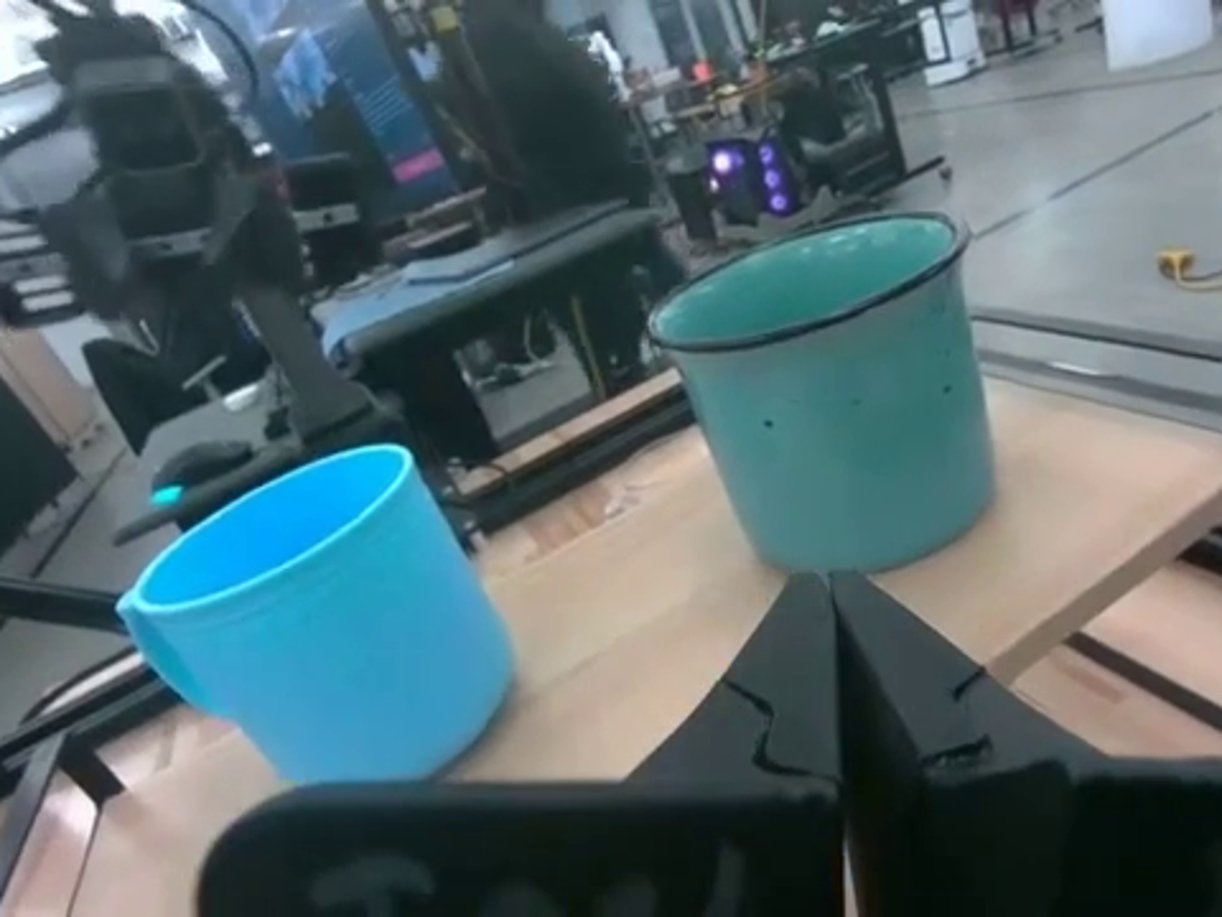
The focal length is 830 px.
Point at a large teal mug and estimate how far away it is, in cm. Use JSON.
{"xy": [813, 334], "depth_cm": 23.4}
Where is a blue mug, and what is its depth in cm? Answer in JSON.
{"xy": [314, 622], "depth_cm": 22.3}
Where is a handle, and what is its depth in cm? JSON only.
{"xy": [151, 640], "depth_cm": 22.5}
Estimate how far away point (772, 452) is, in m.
0.262
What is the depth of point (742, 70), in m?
4.488
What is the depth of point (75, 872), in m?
0.282
